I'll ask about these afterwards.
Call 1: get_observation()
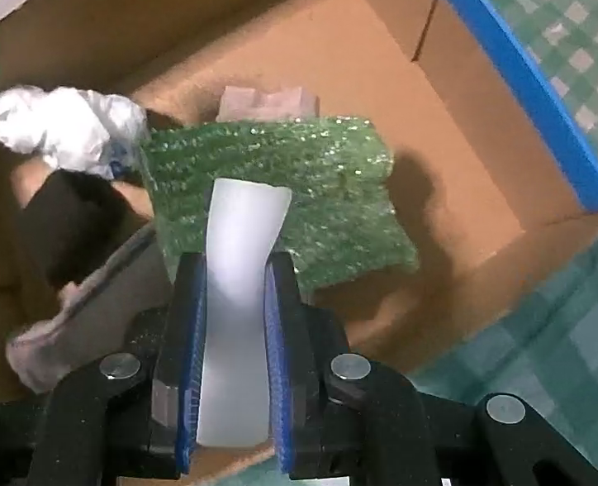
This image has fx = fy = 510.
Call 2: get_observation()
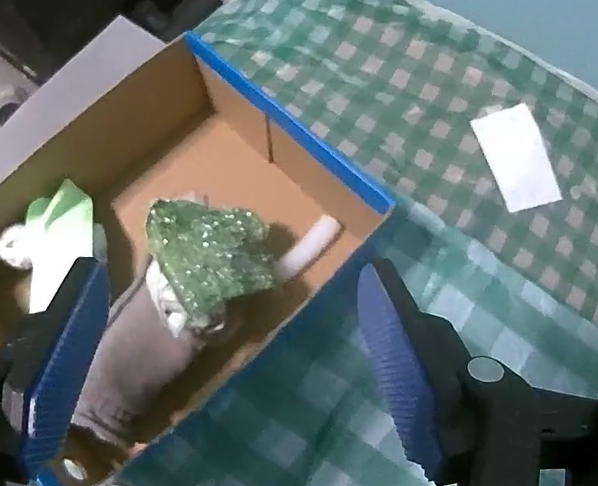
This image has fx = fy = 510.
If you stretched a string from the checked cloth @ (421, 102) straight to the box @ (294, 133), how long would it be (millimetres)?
approximately 578 mm
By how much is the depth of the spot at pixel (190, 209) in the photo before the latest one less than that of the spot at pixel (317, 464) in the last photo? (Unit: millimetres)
206 mm
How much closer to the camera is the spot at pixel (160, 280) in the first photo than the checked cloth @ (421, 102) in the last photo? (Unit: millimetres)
621 mm
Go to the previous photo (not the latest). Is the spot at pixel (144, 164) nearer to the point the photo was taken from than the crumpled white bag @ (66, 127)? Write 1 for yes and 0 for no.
1
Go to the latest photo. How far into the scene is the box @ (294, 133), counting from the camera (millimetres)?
approximately 375 mm
